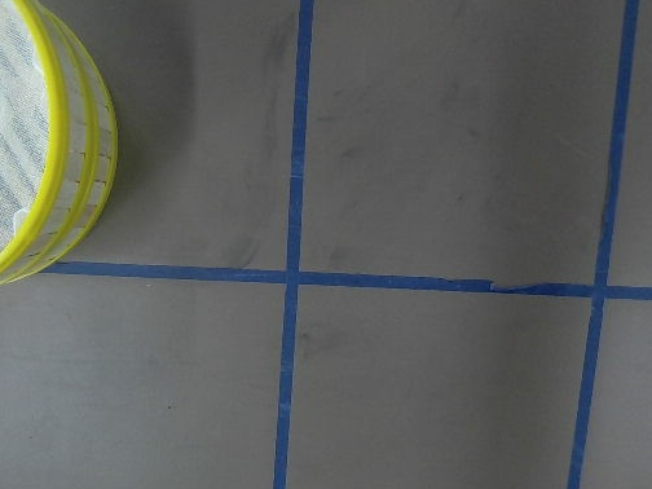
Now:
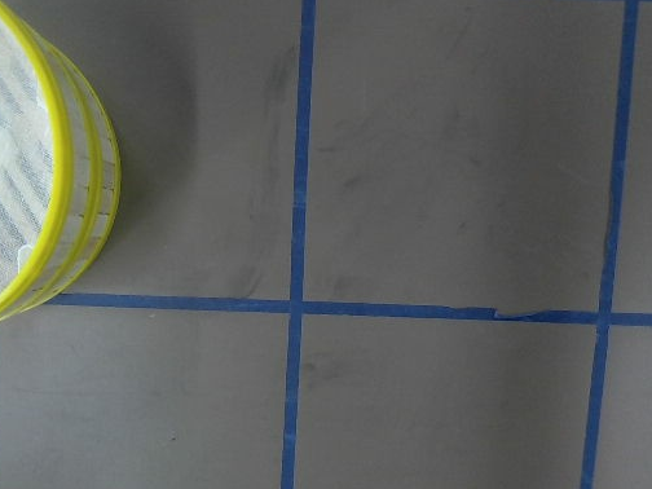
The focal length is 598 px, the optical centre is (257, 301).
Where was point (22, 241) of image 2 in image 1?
[18, 206]
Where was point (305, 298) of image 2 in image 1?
[302, 268]
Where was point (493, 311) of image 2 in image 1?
[489, 283]
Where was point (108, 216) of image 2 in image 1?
[104, 184]
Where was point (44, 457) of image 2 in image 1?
[41, 424]
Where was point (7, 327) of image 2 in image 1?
[4, 295]
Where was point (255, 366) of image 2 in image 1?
[251, 336]
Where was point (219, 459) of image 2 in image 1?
[214, 428]
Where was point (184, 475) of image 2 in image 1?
[180, 443]
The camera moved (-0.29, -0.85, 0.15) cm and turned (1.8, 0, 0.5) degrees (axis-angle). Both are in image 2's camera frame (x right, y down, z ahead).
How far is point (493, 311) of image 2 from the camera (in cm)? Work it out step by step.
Same point in image 1: (489, 283)
Lens distortion: small
Corrected for the turn = (489, 283) rotated by (-1.8, 0, -0.5) degrees = (489, 300)
Parallax in y = 300 - 311 = -11 px
Pixels from centre = 300 - 301 = -1 px
Depth = (focal length * move down - pixels from centre * move ahead) / parallax = (598 * (-0.85) - (-1) * 0.15) / (-11) = (-508.3 - (-0.15)) / (-11) = -508.15 / (-11) = 46.2 cm
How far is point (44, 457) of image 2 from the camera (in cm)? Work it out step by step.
Same point in image 1: (41, 424)
Lens distortion: small
Corrected for the turn = (41, 424) rotated by (-1.8, 0, -0.5) degrees = (41, 446)
Parallax in y = 446 - 457 = -11 px
Pixels from centre = 446 - 301 = 145 px
Depth = (focal length * move down - pixels from centre * move ahead) / parallax = (598 * (-0.85) - 145 * 0.15) / (-11) = (-508.3 - 21.75) / (-11) = -530.05 / (-11) = 48.2 cm
